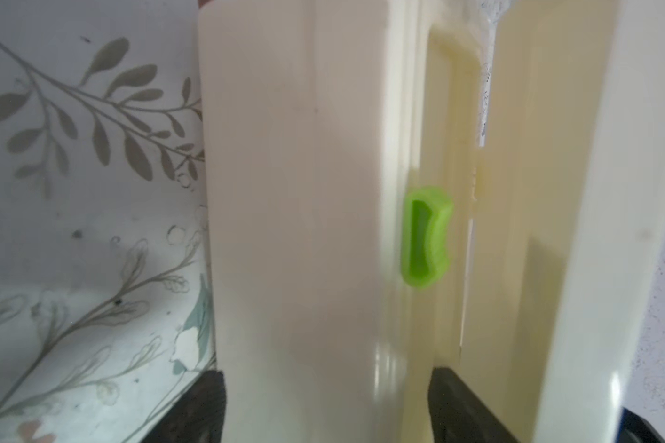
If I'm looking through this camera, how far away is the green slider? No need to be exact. approx. 81 mm
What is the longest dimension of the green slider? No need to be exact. approx. 25 mm
